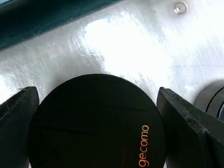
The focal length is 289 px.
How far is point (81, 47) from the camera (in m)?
0.182
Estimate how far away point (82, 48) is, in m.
0.182
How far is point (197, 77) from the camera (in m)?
0.183
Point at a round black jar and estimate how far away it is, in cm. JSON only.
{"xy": [98, 146], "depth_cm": 10.4}
